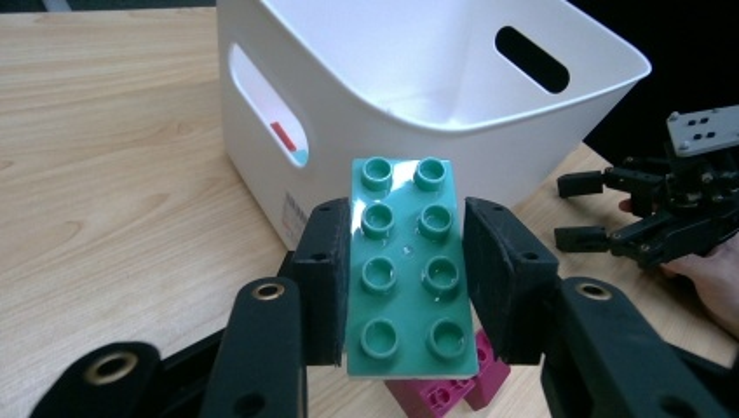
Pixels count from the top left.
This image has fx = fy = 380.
(1) Which sits in front relative to the camera, the point at x=433, y=103 or the teal eight-stud brick at pixel x=406, y=265?
(A) the teal eight-stud brick at pixel x=406, y=265
(B) the point at x=433, y=103
Solution: (A)
(2) Now find how far the teal eight-stud brick at pixel x=406, y=265 is from the point at x=368, y=199.
(A) 1.1in
(B) 0.7in
Solution: (A)
(3) Any idea how far the point at x=63, y=188 is from the point at x=534, y=100?
(A) 9.9in
(B) 14.4in
Solution: (B)
(4) What's the length of the vector from the point at x=337, y=403 to the point at x=522, y=387?
(A) 2.7in
(B) 8.8in
(C) 4.8in
Solution: (C)
(5) Determine whether the point at x=37, y=359 is located at a distance greater than 12in from the camera.
(A) No
(B) Yes
Solution: (A)
(6) Estimate how far from the lens the point at x=534, y=100 is.
(A) 6.5in
(B) 54.0in
(C) 13.2in
(D) 26.7in
Solution: (C)
